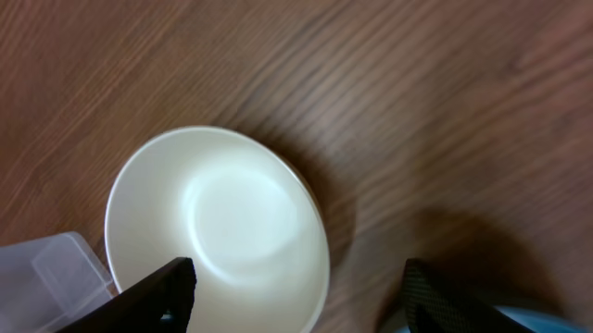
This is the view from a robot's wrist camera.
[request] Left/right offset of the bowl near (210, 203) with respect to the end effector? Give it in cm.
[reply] left: 7.3
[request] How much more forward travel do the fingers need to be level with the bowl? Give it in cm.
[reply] 15.1
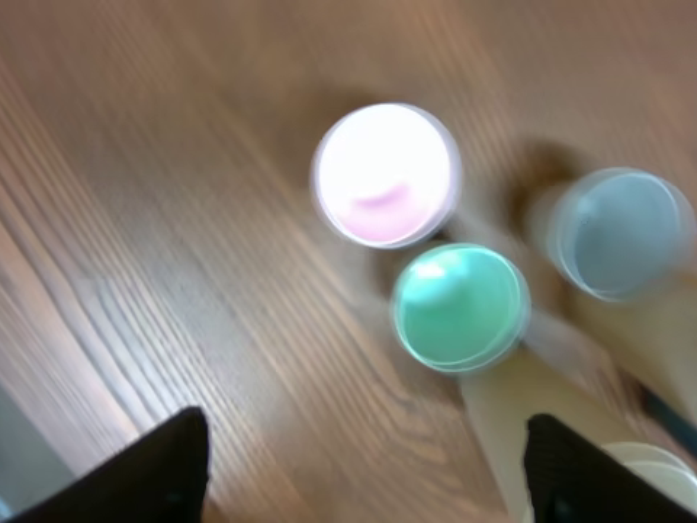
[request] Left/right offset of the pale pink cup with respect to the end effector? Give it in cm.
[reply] right: 1.1
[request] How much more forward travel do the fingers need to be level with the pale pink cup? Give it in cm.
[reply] 26.2
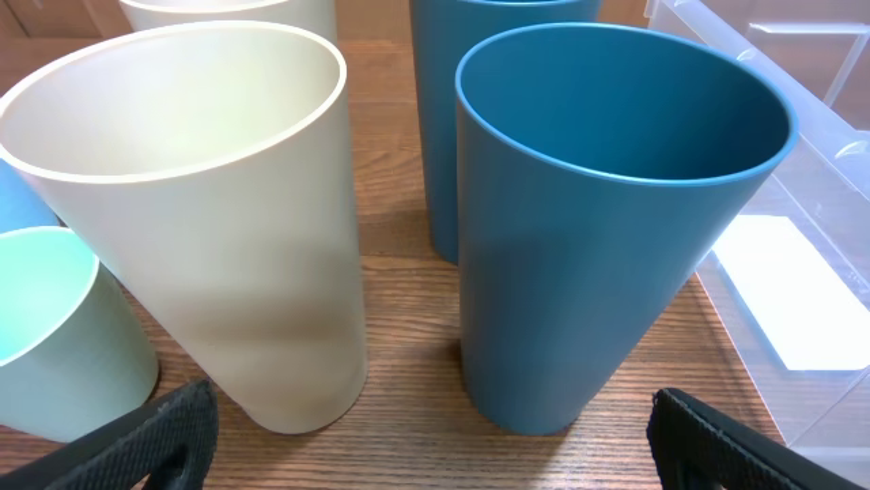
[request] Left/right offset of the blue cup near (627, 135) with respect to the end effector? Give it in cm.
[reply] right: 7.4
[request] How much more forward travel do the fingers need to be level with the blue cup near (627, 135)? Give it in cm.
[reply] 10.0
